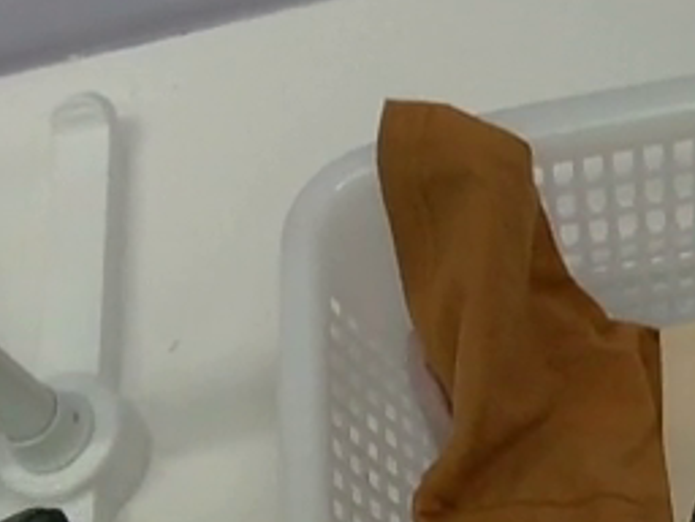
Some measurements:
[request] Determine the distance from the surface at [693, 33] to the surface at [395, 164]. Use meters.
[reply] 0.23 meters
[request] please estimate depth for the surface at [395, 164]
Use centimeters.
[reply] 36 centimeters
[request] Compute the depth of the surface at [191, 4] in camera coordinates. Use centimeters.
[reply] 59 centimeters
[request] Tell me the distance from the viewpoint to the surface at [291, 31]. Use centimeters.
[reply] 57 centimeters
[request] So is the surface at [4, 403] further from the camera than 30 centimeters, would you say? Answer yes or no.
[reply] Yes
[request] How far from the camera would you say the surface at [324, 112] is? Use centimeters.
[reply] 54 centimeters
